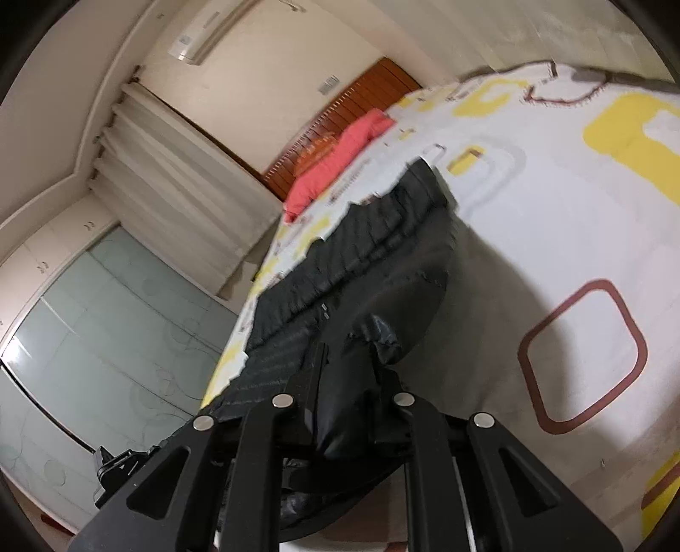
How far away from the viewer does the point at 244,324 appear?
93.3 cm

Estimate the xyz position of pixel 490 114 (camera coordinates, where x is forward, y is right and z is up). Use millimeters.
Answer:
(442, 340, 403)

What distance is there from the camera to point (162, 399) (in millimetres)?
1616

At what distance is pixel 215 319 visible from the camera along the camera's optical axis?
2.548 m

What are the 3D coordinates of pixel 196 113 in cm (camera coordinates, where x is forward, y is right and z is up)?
(154.1, -122.5, 142.7)

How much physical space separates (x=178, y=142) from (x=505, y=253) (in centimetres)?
235.7

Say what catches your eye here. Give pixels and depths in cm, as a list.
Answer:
- jacket (374, 272): 39.8 cm

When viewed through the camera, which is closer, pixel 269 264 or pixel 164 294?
pixel 269 264

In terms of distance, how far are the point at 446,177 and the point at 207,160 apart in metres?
1.990

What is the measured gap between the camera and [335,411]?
0.231 feet

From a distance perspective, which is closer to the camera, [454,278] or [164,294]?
[454,278]

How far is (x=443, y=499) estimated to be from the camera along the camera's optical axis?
39 millimetres

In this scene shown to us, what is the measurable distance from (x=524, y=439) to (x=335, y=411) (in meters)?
0.162

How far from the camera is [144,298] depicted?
1966 mm

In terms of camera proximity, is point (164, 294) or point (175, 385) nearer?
point (175, 385)

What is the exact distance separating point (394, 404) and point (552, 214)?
0.915 ft

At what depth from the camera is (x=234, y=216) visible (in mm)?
2031

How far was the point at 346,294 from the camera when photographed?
42.8cm
